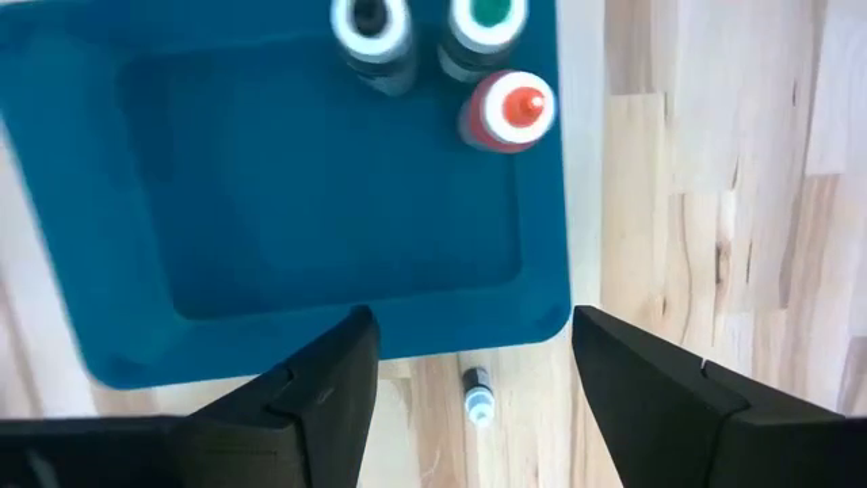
Operator: Forward distance along the tool axis, fingertips to the orange-capped food coloring bottle at <510, 107>? Answer in centimeters.
Robot: 8.1 cm.
Operator: Need the left-right offset of the orange-capped food coloring bottle at <510, 107> wrt the fingertips. Answer in centimeters.
Robot: 1.8 cm to the right.
Operator: Does pointing the jaws straight at the orange-capped food coloring bottle at <510, 107> require an upward or a downward shift in the gripper camera image?
Robot: Up.
